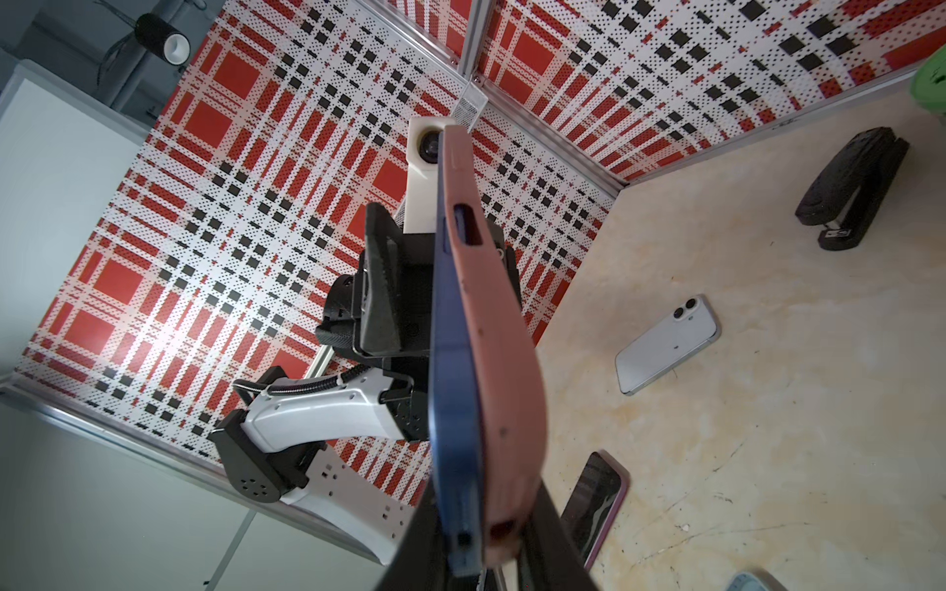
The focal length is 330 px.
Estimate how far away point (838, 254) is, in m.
0.308
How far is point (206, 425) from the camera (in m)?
0.736
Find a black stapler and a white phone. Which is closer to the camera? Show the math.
Black stapler: at (845, 193), depth ≈ 29.1 cm
White phone: at (688, 329), depth ≈ 41.0 cm
Comparison: 29.1 < 41.0
Answer: black stapler
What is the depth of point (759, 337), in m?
0.335
